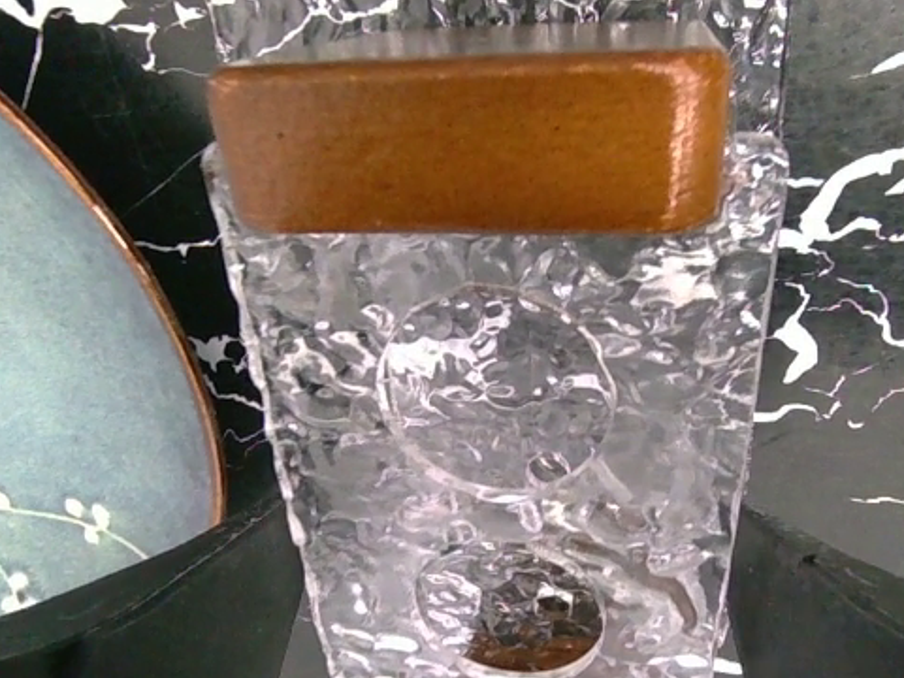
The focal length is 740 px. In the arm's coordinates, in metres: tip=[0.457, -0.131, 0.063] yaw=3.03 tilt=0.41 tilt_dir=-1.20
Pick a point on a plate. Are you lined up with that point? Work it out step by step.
Plate: at (68, 452)
Where the gripper would land: (511, 516)
Offset right in the picture ≈ -0.144 m
Offset up in the picture ≈ -0.026 m, after correcting for the viewing angle (in raw pixels, the point is above the landing spot)
Picture right, in the arm's axes = (cos(yaw), sin(yaw)) = (cos(3.03), sin(3.03)) = (-0.994, 0.111)
Picture up, in the arm's axes = (-sin(yaw), cos(yaw)) = (-0.111, -0.994)
Move = offset right × picture right + offset up × picture up = -0.144 × (-0.994, 0.111) + (-0.026) × (-0.111, -0.994) = (0.146, 0.010) m
Target = tip + move = (0.457, -0.131) + (0.146, 0.010) = (0.603, -0.121) m
Distance to move = √(0.146² + 0.010²) = 0.146 m
Lined up (within 0.02 m)? 0.146 ≥ 0.02, so no
